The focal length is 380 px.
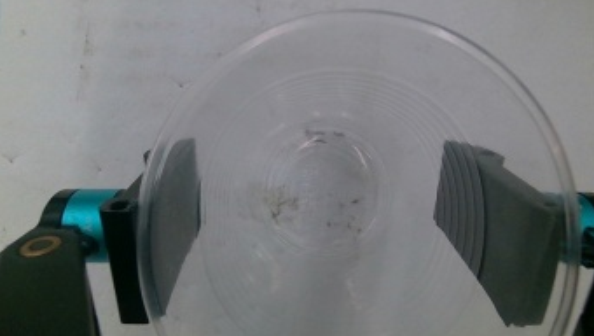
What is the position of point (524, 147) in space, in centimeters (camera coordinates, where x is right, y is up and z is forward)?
(8.9, 0.8, 15.0)

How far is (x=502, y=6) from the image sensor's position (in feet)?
0.52

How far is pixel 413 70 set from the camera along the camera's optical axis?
0.15m

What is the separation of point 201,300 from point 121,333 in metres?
0.03

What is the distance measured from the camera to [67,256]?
0.214 feet

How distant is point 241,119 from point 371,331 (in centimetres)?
9.9

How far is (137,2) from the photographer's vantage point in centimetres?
15.4

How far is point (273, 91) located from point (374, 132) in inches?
1.68

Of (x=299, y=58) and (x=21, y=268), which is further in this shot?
(x=299, y=58)

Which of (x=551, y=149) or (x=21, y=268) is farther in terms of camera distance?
(x=551, y=149)

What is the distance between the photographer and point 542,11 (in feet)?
0.52

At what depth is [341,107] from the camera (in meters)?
0.15

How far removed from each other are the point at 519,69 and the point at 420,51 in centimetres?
4.5

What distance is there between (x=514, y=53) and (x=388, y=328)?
124 millimetres

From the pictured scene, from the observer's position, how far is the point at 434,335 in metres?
0.15

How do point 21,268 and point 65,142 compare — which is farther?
point 65,142

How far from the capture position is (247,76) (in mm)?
147

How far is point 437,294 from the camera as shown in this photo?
150 millimetres

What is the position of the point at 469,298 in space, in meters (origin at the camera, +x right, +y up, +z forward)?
(0.066, -0.050, 0.149)

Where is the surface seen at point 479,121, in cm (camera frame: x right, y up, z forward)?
(7.2, 1.8, 15.0)

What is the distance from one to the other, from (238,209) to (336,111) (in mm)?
54
